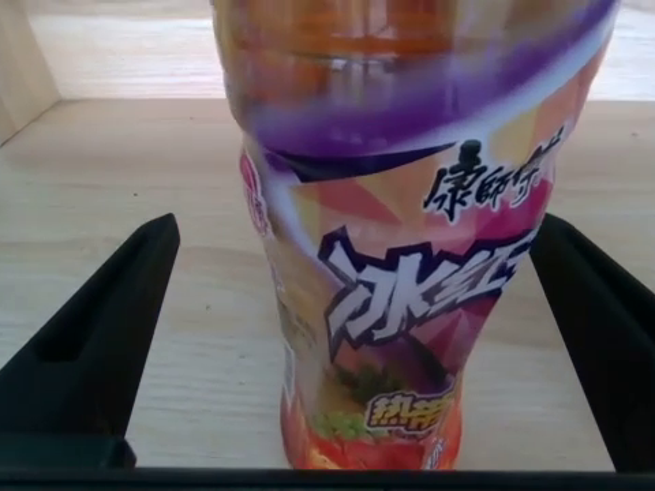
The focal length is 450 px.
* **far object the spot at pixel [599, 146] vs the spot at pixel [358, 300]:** The spot at pixel [599, 146]
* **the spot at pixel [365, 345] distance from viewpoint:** 9.0 cm
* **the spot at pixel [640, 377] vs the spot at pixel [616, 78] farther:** The spot at pixel [616, 78]
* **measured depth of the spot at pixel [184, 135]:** 36.0 cm
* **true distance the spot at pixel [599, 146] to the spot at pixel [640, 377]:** 30.8 cm
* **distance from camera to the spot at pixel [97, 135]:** 36.7 cm
